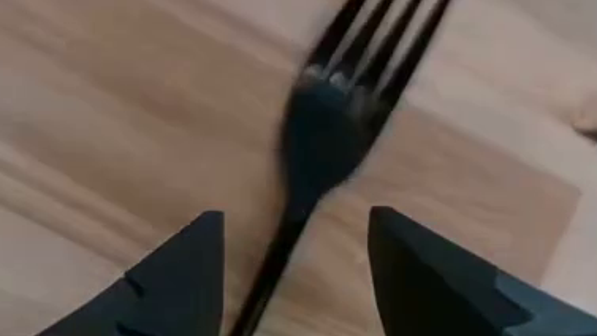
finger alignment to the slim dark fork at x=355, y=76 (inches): 0.6 to the right, then 1.1 up
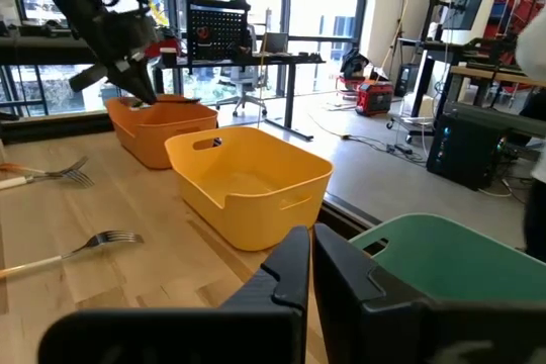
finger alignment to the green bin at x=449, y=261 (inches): 5.7 to the right, then 4.5 down
